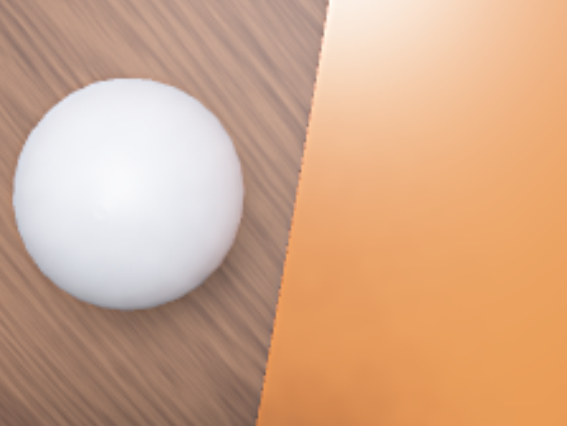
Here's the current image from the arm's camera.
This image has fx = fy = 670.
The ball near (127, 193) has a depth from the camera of 133 millimetres.
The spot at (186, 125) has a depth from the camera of 143 millimetres.
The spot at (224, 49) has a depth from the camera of 184 millimetres.
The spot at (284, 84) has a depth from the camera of 185 millimetres.
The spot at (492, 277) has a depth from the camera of 194 millimetres.
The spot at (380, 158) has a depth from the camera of 188 millimetres.
